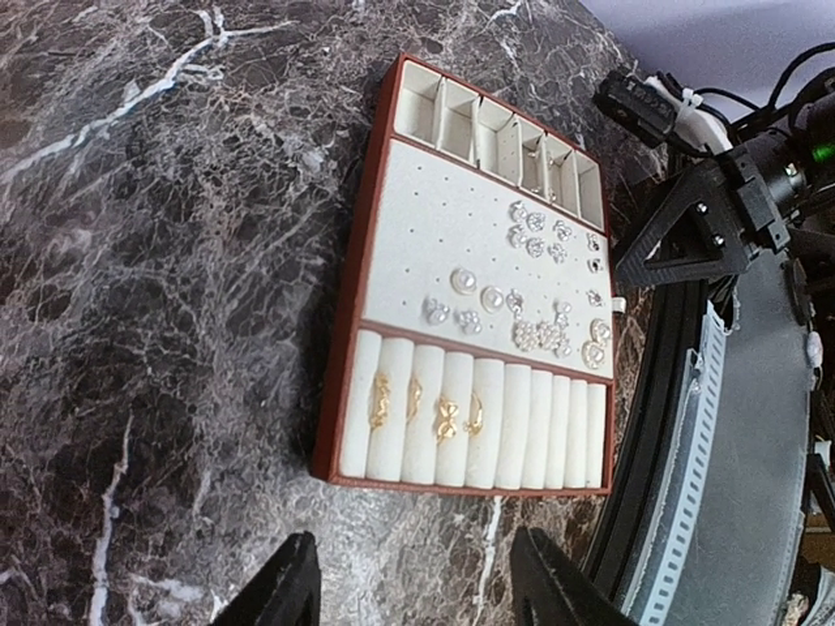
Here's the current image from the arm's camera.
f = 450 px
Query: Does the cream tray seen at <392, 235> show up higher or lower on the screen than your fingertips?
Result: Higher
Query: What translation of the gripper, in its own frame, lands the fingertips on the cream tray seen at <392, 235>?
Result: Left: 0.9 cm, then up: 4.3 cm, then forward: 11.8 cm
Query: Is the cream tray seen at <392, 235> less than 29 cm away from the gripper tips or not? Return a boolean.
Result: True
